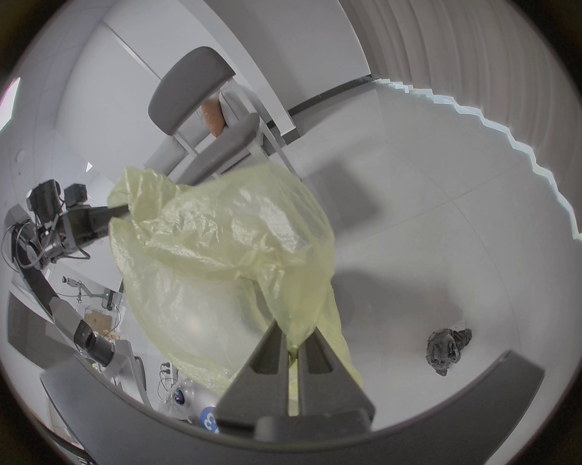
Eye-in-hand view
**Work out how far point (332, 154) is from the camera's viewpoint.
[A] 209.3cm
[B] 132.5cm
[C] 83.9cm**
C

**Pick the nearer of point (300, 127) and point (177, 117).
[A] point (177, 117)
[B] point (300, 127)**
A

**Given point (401, 277) and point (359, 190), return the one farther from the camera.
[A] point (359, 190)
[B] point (401, 277)**
A

**What's the range from the camera to point (321, 167)?
[A] 250.1cm
[B] 143.8cm
[C] 435.0cm
[D] 82.7cm**
D

**Between point (359, 190) and point (369, 221), what's the distance?
[A] 51.0cm
[B] 28.6cm
[C] 16.0cm
[D] 9.0cm**
C

**I want to know how far point (369, 221) is from the camera.
[A] 33.0cm
[B] 53.6cm**
B

**Let me check the distance from point (300, 127) to point (321, 167).
[A] 131.0cm
[B] 75.4cm**
B

